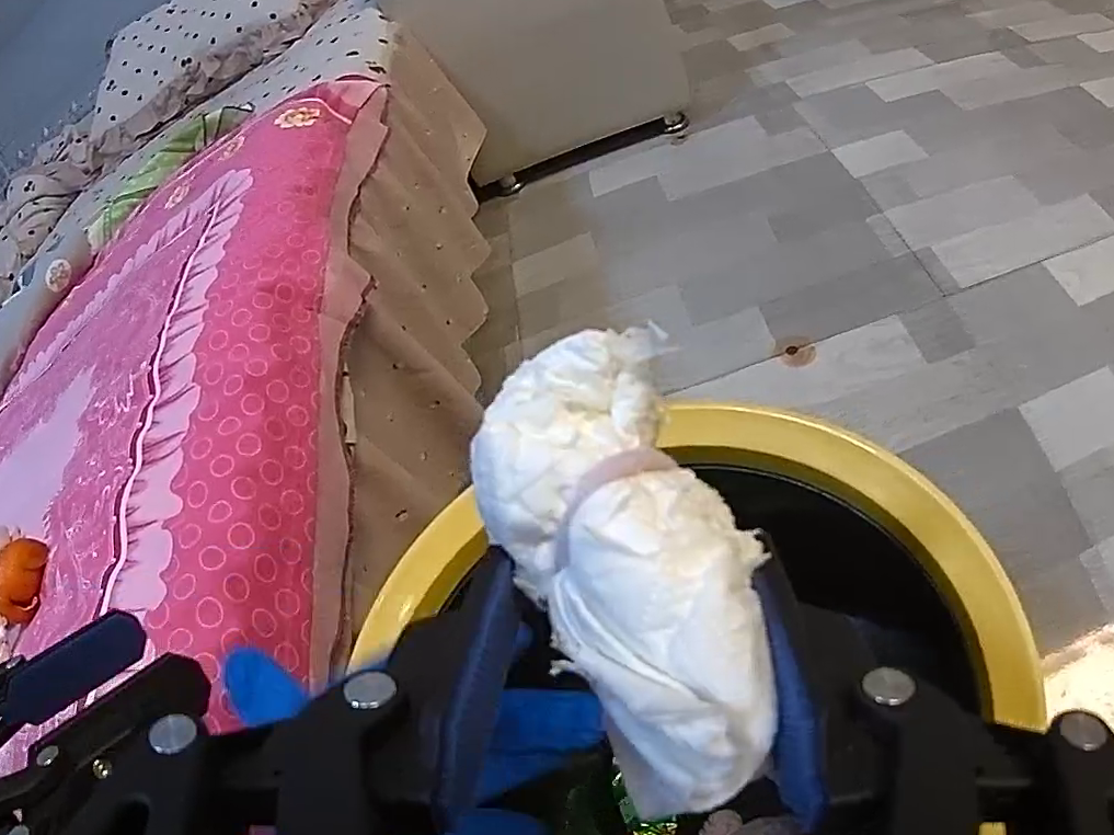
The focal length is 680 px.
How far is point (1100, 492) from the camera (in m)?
0.614
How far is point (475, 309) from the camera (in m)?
0.841
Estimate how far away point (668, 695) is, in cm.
8.9
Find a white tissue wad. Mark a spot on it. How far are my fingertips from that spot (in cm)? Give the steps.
Where the fingertips would meet: pixel (629, 581), depth ≈ 12.9 cm
White tissue wad: pixel (635, 558), depth ≈ 9.7 cm
Forward = object depth − fingertip depth = 9.7 − 12.9 = -3.2 cm
Right of the fingertips ≈ 0.1 cm
Down from the fingertips ≈ -1.3 cm
Total distance = √(forward² + right² + down²) = √((-3.2)² + 0.1² + (-1.3)²) = 3.5 cm
